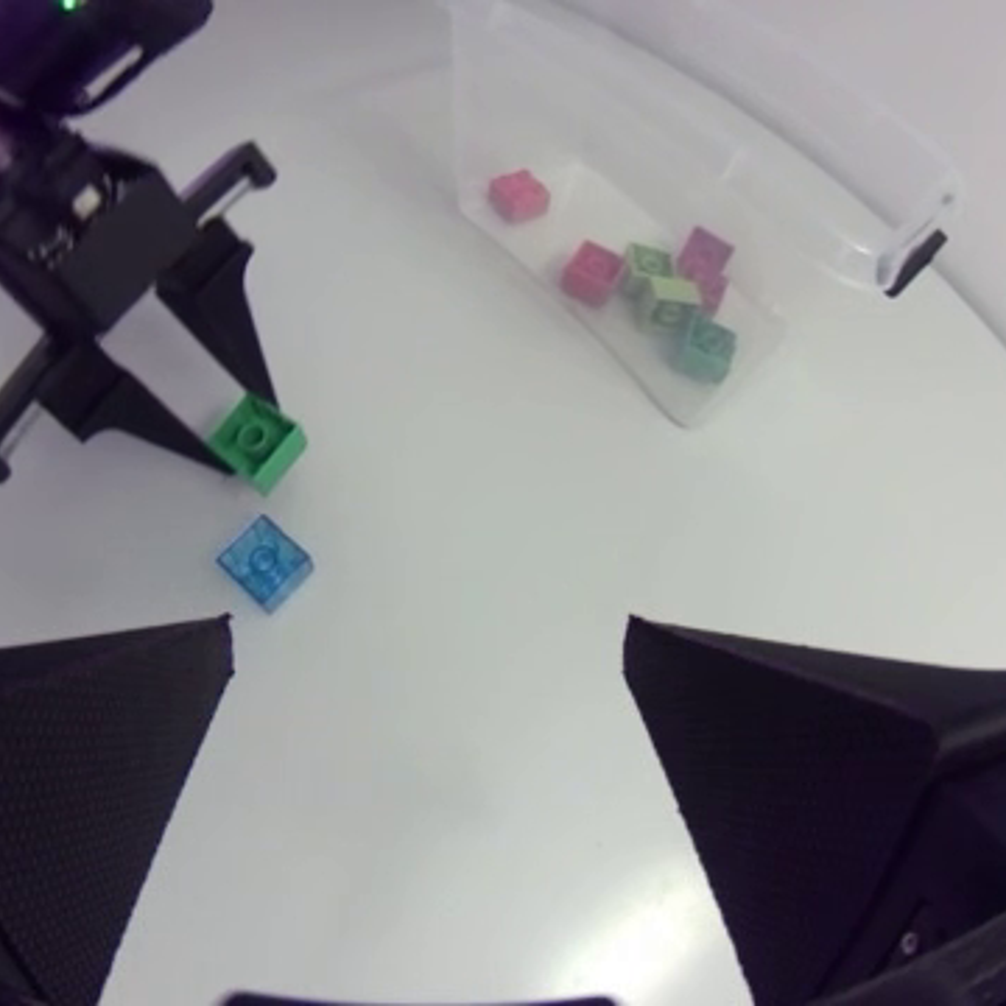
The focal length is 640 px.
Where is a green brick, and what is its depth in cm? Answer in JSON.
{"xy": [255, 437], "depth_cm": 28.0}
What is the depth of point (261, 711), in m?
0.267
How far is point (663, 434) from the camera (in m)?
0.350
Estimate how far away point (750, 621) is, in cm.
30.0
